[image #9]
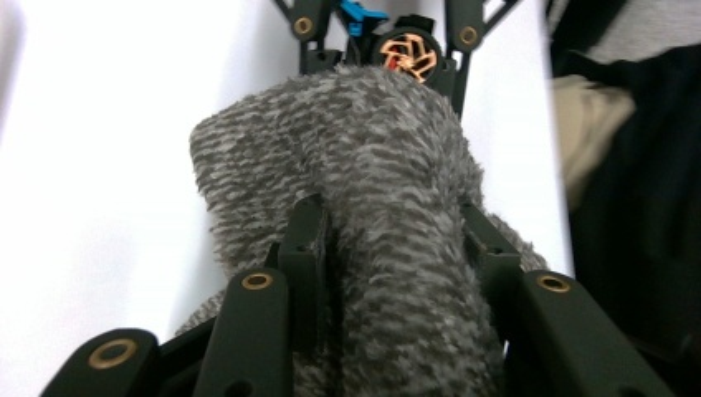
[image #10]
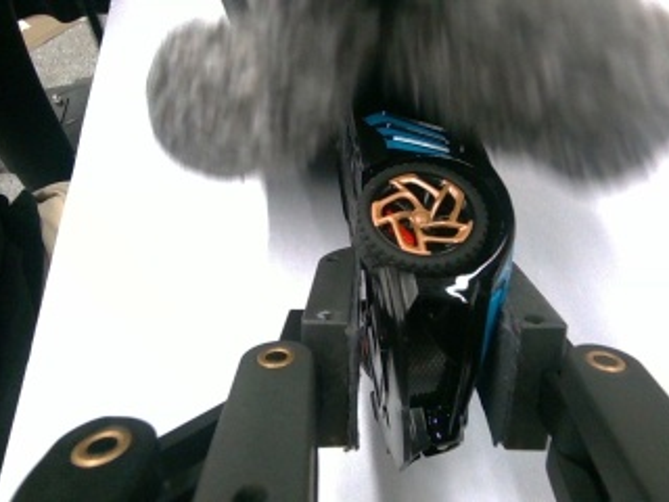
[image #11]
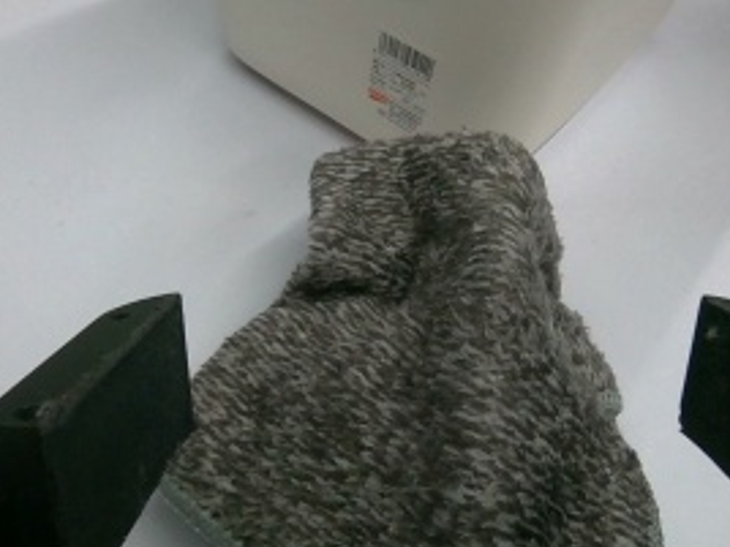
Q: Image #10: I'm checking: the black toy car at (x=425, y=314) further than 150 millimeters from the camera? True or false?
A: False.
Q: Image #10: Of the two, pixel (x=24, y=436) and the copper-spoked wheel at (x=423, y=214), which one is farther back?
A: Pixel (x=24, y=436).
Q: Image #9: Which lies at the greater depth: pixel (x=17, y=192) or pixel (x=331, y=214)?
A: Pixel (x=17, y=192).
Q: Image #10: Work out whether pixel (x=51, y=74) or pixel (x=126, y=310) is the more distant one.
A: Pixel (x=51, y=74).
